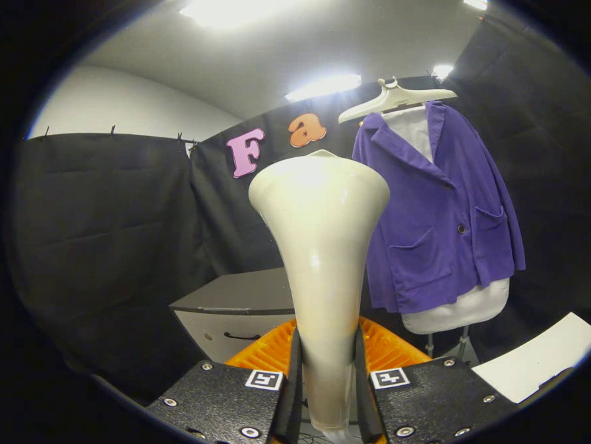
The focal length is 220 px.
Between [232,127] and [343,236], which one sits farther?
[232,127]

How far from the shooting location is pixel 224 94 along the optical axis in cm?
225.4

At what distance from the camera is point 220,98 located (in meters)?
2.31

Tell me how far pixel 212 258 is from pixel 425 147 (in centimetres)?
127.0

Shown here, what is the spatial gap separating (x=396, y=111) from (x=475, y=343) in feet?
3.95

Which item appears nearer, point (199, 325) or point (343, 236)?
point (343, 236)

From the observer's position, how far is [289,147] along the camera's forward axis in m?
1.20

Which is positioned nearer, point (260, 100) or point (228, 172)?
point (228, 172)

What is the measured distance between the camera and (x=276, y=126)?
1.22 m

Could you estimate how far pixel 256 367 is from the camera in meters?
0.08

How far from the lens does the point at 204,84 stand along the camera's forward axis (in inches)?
73.64

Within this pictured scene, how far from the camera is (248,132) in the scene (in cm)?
126.3

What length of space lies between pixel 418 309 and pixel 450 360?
489 mm

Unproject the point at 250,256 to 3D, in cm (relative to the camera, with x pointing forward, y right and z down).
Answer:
(123.2, -26.7, 22.9)

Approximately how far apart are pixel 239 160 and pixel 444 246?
47.65 inches

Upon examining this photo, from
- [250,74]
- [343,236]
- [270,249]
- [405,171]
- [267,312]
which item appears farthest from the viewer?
[250,74]

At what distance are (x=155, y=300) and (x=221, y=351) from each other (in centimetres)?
68.0

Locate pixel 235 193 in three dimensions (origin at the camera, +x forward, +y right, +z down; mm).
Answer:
(1262, -363, -197)

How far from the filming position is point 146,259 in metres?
0.92

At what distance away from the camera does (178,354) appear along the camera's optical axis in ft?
2.78

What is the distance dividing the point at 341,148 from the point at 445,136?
738 mm

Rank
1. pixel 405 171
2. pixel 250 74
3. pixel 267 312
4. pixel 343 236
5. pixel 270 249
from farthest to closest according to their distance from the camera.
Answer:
pixel 250 74 → pixel 270 249 → pixel 405 171 → pixel 267 312 → pixel 343 236

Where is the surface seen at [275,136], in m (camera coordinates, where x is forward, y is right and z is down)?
(1.222, -0.136, -0.593)
